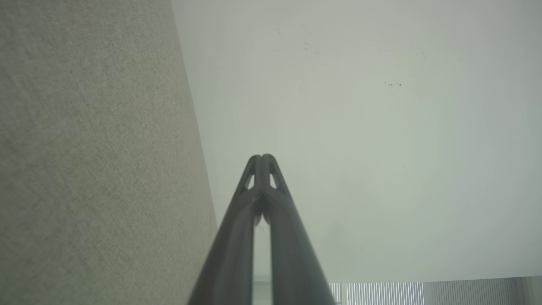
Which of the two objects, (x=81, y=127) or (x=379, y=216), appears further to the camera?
(x=379, y=216)

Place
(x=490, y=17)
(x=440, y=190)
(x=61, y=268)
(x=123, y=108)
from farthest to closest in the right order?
(x=440, y=190), (x=490, y=17), (x=123, y=108), (x=61, y=268)

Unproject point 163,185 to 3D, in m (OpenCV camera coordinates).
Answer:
(-0.137, 0.043, 0.266)

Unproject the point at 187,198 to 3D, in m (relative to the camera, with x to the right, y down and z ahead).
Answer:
(-0.136, 0.075, 0.340)

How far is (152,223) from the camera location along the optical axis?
0.243 metres

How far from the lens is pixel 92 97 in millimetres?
158

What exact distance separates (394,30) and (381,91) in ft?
0.507

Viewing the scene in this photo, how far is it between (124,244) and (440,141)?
84.9cm

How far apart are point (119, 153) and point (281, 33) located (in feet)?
1.476

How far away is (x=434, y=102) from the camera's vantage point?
1.952 feet

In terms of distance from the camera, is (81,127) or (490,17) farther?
(490,17)

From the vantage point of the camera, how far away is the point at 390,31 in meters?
0.492

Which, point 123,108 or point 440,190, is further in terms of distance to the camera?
point 440,190

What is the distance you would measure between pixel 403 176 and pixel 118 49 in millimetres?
869

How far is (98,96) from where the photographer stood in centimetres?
16.3

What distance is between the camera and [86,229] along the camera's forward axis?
0.515ft

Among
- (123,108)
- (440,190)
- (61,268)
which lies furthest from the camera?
(440,190)

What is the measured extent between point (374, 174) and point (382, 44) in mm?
437

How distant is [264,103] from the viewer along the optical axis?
0.596 meters

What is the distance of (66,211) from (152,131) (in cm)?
12.1

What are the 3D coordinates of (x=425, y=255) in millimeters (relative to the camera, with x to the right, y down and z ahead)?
(703, 469, 945)

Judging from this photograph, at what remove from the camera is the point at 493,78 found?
1.796 feet

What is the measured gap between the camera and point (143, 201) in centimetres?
22.5
